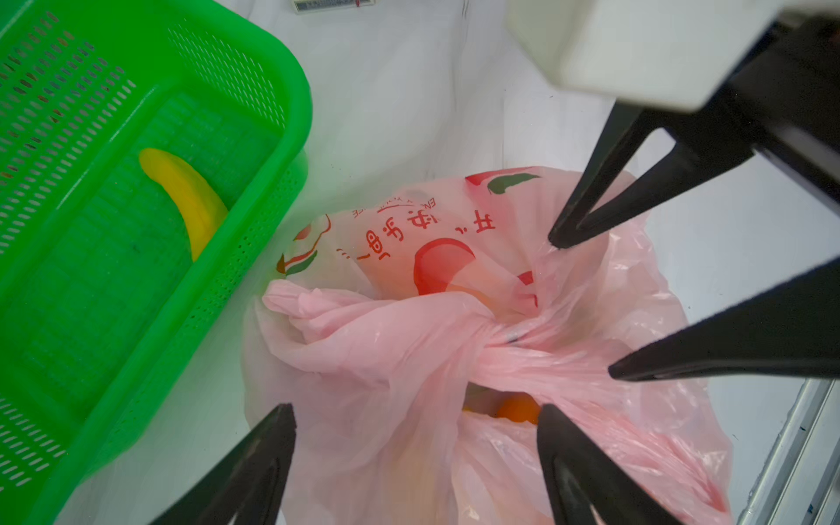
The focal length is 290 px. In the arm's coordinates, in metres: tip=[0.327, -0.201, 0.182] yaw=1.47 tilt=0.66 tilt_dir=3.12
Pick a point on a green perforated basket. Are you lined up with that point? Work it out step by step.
Green perforated basket: pixel (124, 77)
Spot straight below the gripper: (416, 402)
Offset right in the image: about -0.290 m
Offset up in the image: about 0.247 m
Image right, in the arm's axes = (cos(yaw), sin(yaw)) = (cos(1.47), sin(1.47)) = (0.101, 0.995)
Image up, in the arm's axes = (-sin(yaw), cos(yaw)) = (-0.995, 0.101)
Move = offset right * image right + offset up * image up = -0.290 * (0.101, 0.995) + 0.247 * (-0.995, 0.101) = (-0.275, -0.264) m
New position = tip + move = (0.327, -0.201) + (-0.275, -0.264) = (0.052, -0.465) m
Length of the move = sqrt((-0.275)^2 + (-0.264)^2) = 0.381 m
Lined up (within 0.02 m)? 0.381 >= 0.02, so no
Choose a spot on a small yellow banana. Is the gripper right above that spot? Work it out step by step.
Small yellow banana: pixel (199, 204)
Spot straight below the gripper: (416, 402)
Offset right in the image: about -0.192 m
Offset up in the image: about 0.121 m
Image right, in the arm's axes = (cos(yaw), sin(yaw)) = (cos(1.47), sin(1.47)) = (0.101, 0.995)
Image up, in the arm's axes = (-sin(yaw), cos(yaw)) = (-0.995, 0.101)
Move = offset right * image right + offset up * image up = -0.192 * (0.101, 0.995) + 0.121 * (-0.995, 0.101) = (-0.140, -0.179) m
New position = tip + move = (0.327, -0.201) + (-0.140, -0.179) = (0.187, -0.380) m
Length of the move = sqrt((-0.140)^2 + (-0.179)^2) = 0.227 m
Lined up (within 0.02 m)? 0.227 >= 0.02, so no
